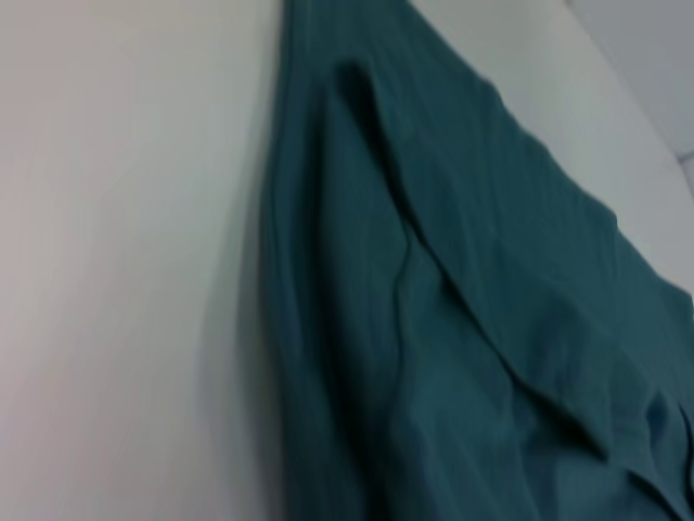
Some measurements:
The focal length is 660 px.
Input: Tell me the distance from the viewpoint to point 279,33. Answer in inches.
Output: Looks like 11.3 in.
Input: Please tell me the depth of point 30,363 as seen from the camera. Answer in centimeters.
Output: Roughly 14.2 cm from the viewpoint.
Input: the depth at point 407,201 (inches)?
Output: 12.7 in or so.
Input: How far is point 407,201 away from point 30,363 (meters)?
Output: About 0.212 m, straight-line.
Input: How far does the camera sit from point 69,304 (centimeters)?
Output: Approximately 15.5 cm.
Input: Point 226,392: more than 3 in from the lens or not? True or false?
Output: true
